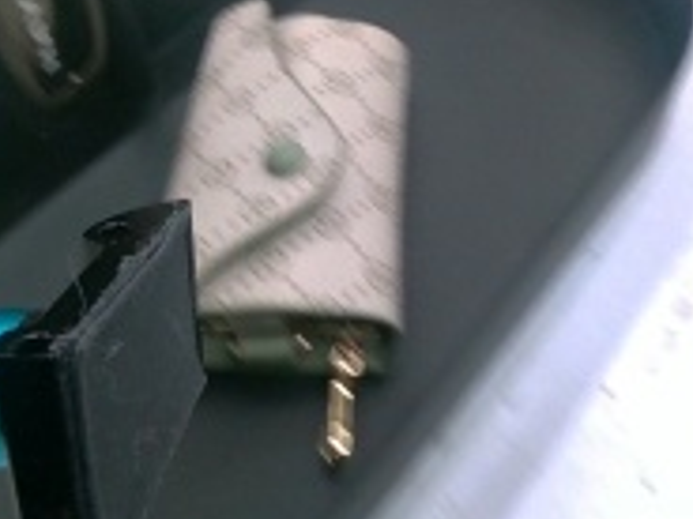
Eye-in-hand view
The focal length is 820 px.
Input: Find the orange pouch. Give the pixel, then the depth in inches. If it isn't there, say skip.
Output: skip
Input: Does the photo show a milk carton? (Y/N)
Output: N
